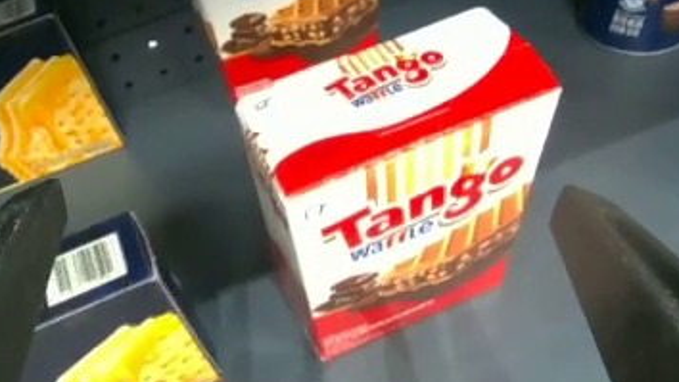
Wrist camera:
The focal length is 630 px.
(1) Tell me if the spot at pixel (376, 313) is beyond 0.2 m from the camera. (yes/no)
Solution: yes
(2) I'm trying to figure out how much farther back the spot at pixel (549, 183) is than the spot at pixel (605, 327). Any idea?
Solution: 0.250 m
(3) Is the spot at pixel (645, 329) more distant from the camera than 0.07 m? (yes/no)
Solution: yes
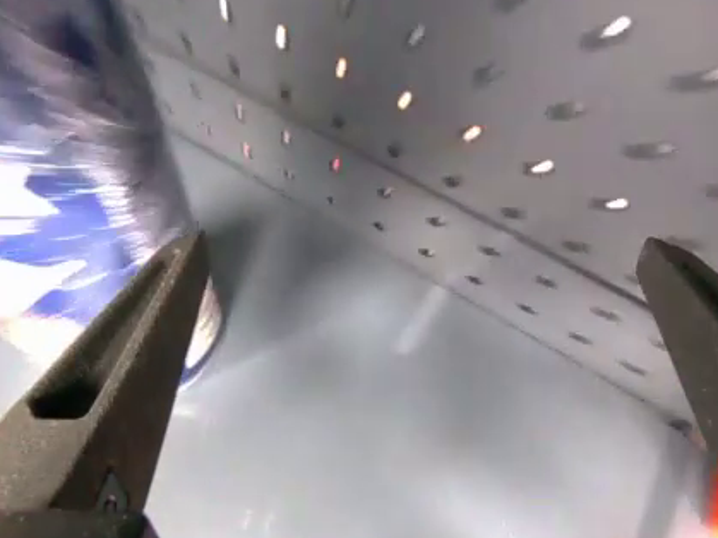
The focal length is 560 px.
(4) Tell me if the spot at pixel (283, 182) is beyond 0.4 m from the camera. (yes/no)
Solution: no
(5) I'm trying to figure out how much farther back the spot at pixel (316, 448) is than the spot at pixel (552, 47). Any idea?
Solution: 0.076 m
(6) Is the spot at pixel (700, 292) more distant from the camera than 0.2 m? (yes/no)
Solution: no
